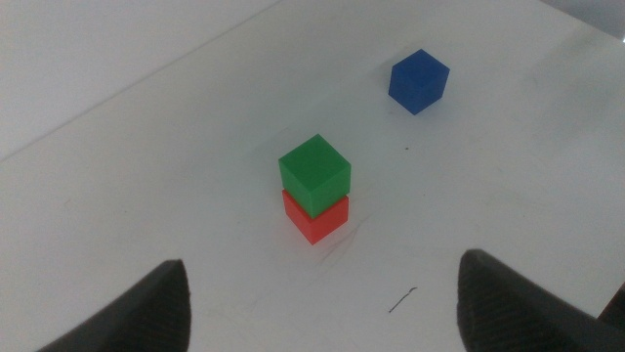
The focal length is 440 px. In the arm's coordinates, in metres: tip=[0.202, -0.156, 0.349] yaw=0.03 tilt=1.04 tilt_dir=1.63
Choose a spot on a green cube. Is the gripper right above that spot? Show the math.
Green cube: at (315, 170)
Going straight down, the gripper lands: below the image
Error right in the image ~ -0.012 m
Error up in the image ~ 0.201 m
Image right, in the arm's axes = (cos(yaw), sin(yaw)) = (cos(0.03), sin(0.03)) = (1.000, 0.030)
Image up, in the arm's axes = (-sin(yaw), cos(yaw)) = (-0.030, 1.000)
Move = error right * image right + error up * image up = -0.012 * (1.000, 0.030) + 0.201 * (-0.030, 1.000) = (-0.018, 0.201) m
New position = tip + move = (0.202, -0.156) + (-0.018, 0.201) = (0.184, 0.045) m
Distance to move = sqrt((-0.018)**2 + 0.201**2) = 0.202 m
Lined up (within 0.02 m)? 0.202 >= 0.02, so no
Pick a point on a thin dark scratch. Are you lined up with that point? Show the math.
Thin dark scratch: at (413, 288)
Going straight down, the gripper lands: below the image
Error right in the image ~ 0.078 m
Error up in the image ~ 0.133 m
Image right, in the arm's axes = (cos(yaw), sin(yaw)) = (cos(0.03), sin(0.03)) = (1.000, 0.030)
Image up, in the arm's axes = (-sin(yaw), cos(yaw)) = (-0.030, 1.000)
Move = error right * image right + error up * image up = 0.078 * (1.000, 0.030) + 0.133 * (-0.030, 1.000) = (0.074, 0.135) m
New position = tip + move = (0.202, -0.156) + (0.074, 0.135) = (0.276, -0.021) m
Distance to move = sqrt(0.074**2 + 0.135**2) = 0.154 m
Lined up (within 0.02 m)? 0.154 >= 0.02, so no
